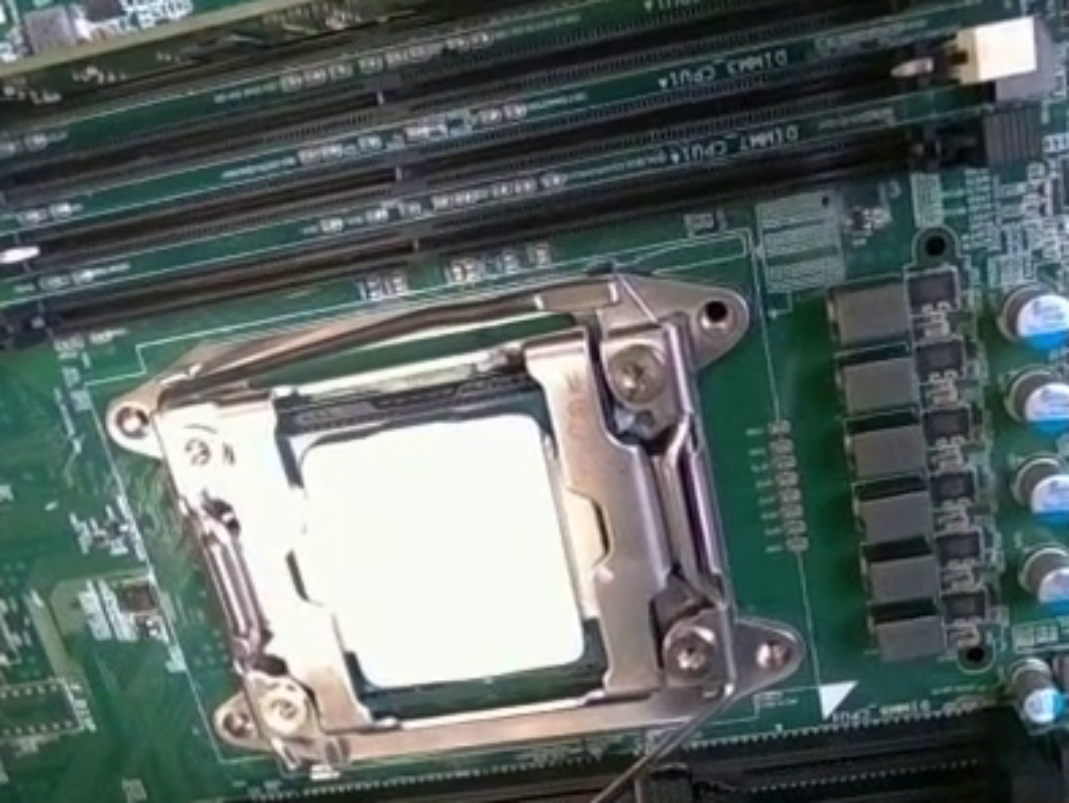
**Grasp planning: width of the cpu?**
About 43 mm

**Report the depth value at the cpu.**
About 166 mm

